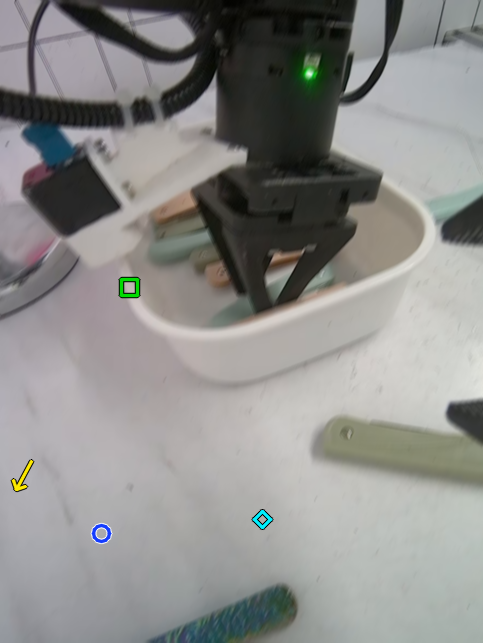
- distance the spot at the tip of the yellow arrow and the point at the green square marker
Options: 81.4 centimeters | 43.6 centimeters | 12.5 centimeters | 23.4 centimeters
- 12.5 centimeters
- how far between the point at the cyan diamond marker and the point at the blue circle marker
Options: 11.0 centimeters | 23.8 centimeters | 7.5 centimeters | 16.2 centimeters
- 7.5 centimeters
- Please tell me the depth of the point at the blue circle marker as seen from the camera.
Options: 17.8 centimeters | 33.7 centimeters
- 17.8 centimeters
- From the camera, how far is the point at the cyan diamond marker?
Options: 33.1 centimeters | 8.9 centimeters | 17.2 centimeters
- 17.2 centimeters
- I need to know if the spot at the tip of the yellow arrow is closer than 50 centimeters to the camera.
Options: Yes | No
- Yes
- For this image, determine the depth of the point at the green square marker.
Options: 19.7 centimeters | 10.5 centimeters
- 19.7 centimeters
